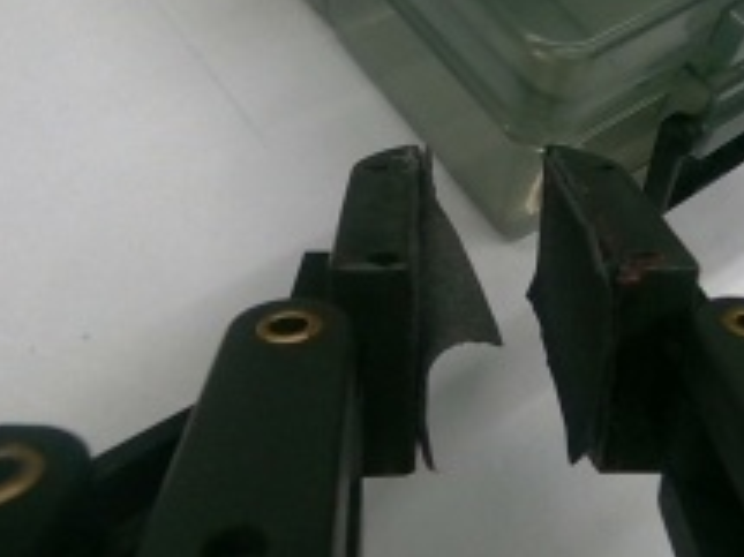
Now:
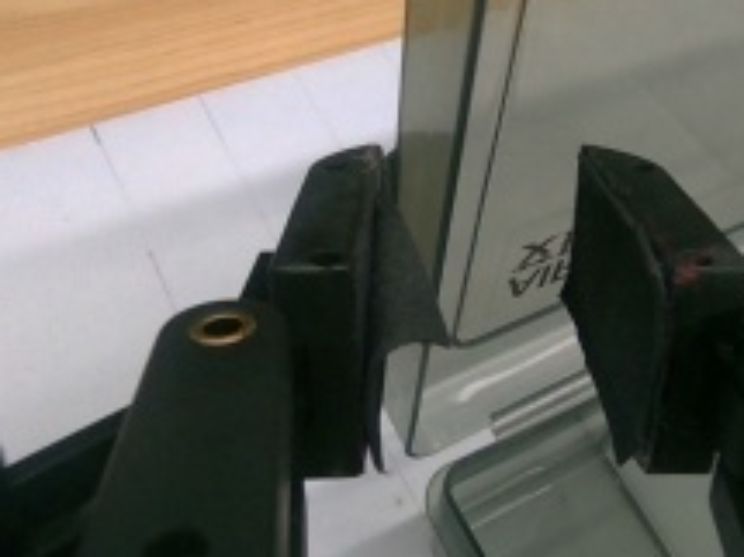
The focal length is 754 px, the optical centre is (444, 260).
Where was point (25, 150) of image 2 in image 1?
out of view
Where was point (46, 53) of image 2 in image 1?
out of view
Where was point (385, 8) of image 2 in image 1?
out of view
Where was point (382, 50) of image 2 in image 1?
out of view
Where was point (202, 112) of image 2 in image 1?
out of view
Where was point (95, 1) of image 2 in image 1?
out of view
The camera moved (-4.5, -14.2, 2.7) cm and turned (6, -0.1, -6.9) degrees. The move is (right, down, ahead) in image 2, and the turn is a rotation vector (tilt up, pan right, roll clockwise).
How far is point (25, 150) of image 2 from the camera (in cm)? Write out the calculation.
Same point in image 1: out of view, so can't triangulate
Depth by eye ≈ 20.8 cm
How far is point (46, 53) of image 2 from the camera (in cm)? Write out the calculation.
Same point in image 1: out of view, so can't triangulate
Depth by eye ≈ 25.7 cm
